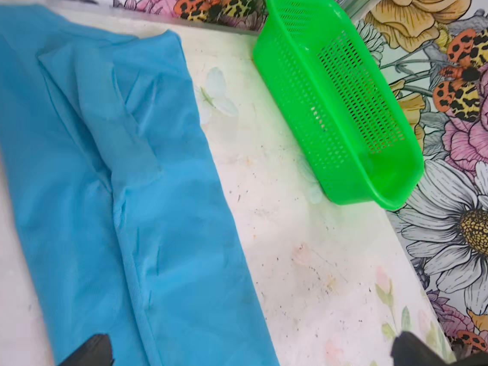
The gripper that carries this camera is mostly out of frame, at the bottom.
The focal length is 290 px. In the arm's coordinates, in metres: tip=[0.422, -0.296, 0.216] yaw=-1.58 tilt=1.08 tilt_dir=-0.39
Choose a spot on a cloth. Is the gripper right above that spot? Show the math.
Cloth: pixel (124, 222)
Going straight down, the gripper lands at: (108, 354)
Error right in the image ≈ -0.009 m (measured parallel to the ground, though from here the point appears right of the landing spot)
Error up in the image ≈ 0.105 m
Image right, in the arm's axes = (cos(yaw), sin(yaw)) = (cos(-1.58), sin(-1.58)) = (-0.009, -1.000)
Image up, in the arm's axes = (-sin(yaw), cos(yaw)) = (1.000, -0.009)
Move = error right * image right + error up * image up = -0.009 * (-0.009, -1.000) + 0.105 * (1.000, -0.009) = (0.105, 0.008) m
Target = tip + move = (0.422, -0.296) + (0.105, 0.008) = (0.527, -0.288) m
Distance to move = sqrt(0.105^2 + 0.008^2) = 0.105 m
Lined up (within 0.02 m)? 0.105 >= 0.02, so no
